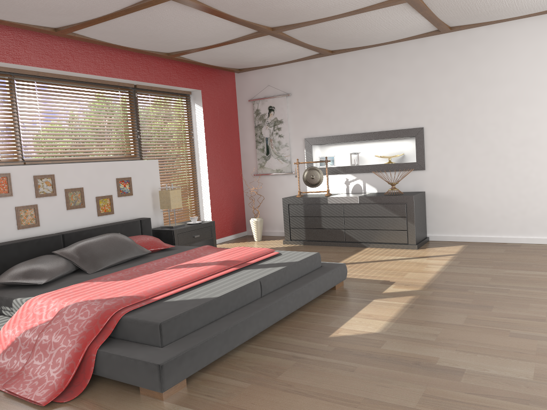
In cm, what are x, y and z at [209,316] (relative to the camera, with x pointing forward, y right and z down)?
(272, -37, 64)

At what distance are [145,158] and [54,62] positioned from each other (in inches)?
60.9

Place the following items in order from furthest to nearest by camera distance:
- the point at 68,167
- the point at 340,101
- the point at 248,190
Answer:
1. the point at 248,190
2. the point at 340,101
3. the point at 68,167

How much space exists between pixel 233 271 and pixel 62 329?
4.03ft

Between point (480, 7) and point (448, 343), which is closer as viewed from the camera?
point (448, 343)

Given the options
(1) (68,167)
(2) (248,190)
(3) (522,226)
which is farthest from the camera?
(2) (248,190)

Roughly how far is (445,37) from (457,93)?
65 centimetres

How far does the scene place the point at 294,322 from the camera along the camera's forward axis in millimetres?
3183

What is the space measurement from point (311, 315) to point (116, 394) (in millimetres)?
1428

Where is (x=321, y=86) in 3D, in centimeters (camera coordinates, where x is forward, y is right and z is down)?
(628, 64, -158)

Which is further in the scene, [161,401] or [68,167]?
[68,167]

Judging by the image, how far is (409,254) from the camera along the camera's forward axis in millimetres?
5066

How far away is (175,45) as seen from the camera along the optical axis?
15.9 feet

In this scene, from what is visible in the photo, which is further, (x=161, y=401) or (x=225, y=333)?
(x=225, y=333)

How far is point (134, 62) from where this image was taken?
211 inches

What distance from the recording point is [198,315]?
2.65 m

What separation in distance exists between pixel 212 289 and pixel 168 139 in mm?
3475

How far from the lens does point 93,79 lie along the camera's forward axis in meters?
5.09

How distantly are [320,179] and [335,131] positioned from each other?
688mm

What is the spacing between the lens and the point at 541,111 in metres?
5.00

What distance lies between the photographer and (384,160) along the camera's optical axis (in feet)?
20.4

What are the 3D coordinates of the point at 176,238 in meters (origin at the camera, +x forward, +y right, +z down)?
(5.13, -1.06, 0.36)

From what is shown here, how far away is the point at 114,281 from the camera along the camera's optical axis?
3269mm
